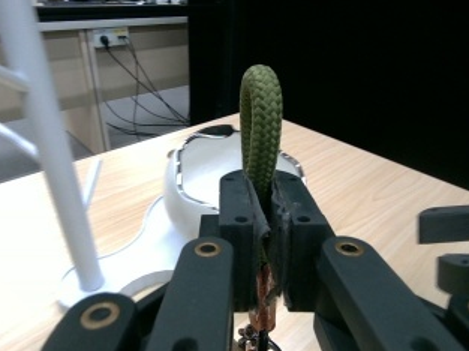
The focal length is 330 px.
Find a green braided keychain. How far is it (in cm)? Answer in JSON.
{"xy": [261, 98], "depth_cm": 9.1}
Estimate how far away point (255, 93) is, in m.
0.092
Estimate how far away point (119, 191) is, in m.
0.430
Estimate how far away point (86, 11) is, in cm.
105.4
